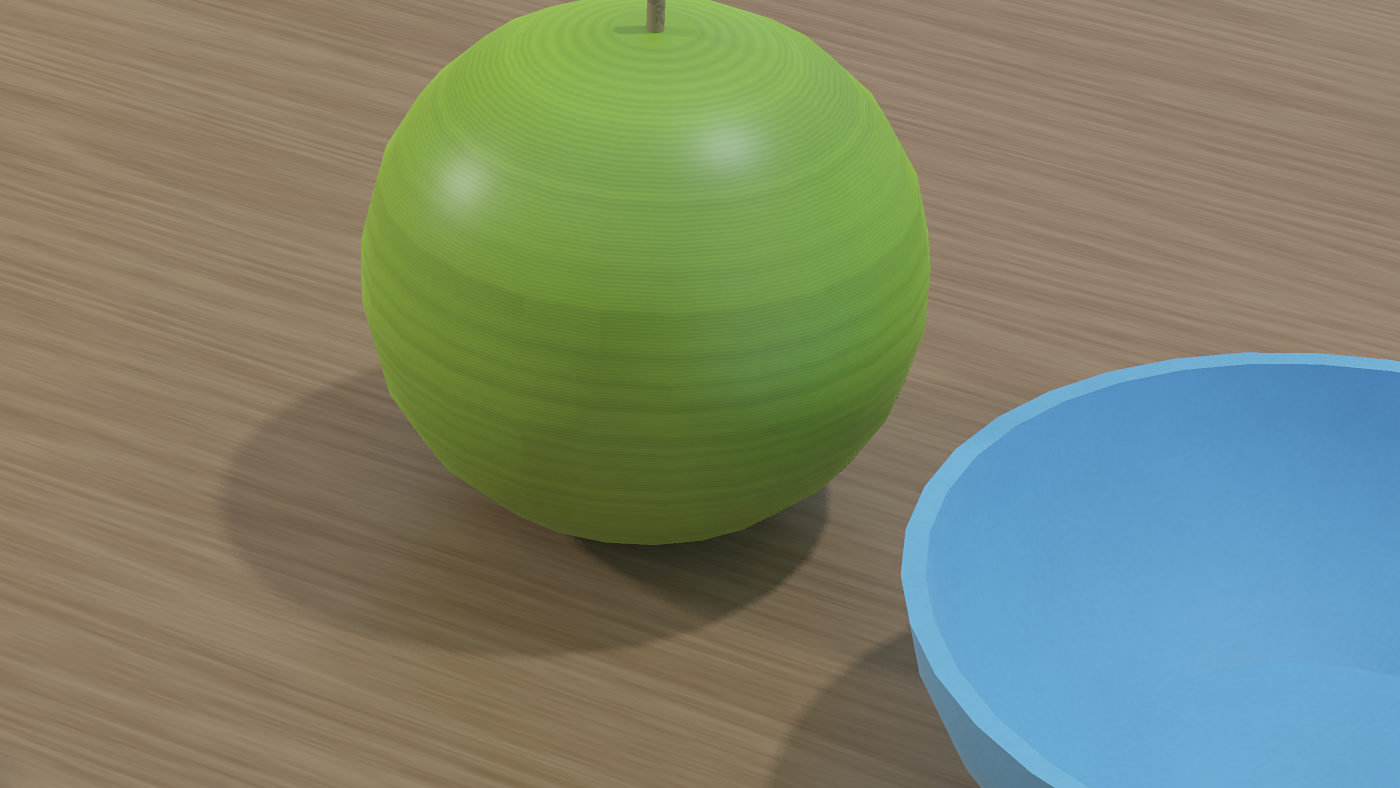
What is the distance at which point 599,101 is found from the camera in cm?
42.7

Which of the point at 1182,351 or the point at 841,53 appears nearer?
the point at 1182,351

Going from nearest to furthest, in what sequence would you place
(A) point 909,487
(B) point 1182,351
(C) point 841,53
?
1. (A) point 909,487
2. (B) point 1182,351
3. (C) point 841,53

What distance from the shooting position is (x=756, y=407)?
16.85 inches

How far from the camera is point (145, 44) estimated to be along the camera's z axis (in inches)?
23.52

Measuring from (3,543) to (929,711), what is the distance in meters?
0.133

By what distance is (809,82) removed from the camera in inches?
17.28

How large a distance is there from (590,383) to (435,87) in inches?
2.06

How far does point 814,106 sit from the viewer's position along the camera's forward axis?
0.435 m

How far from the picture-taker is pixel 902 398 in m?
0.502

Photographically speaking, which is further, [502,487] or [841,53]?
[841,53]

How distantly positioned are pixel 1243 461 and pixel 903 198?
0.059 meters

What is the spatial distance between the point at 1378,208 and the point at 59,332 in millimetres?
225

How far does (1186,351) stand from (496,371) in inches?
5.44

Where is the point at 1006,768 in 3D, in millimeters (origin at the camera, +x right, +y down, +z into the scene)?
(35, 43, 370)

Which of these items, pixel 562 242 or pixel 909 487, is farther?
pixel 909 487

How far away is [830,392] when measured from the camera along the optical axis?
0.434 meters

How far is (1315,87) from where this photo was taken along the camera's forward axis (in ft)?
1.977

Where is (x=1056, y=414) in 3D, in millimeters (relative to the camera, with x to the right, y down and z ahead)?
(47, 3, 433)

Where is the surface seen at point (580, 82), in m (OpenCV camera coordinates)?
(-0.016, -0.041, 0.430)

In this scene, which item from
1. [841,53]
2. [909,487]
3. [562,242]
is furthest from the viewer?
[841,53]

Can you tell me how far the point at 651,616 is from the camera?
0.450m

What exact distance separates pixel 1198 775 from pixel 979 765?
5.3 centimetres
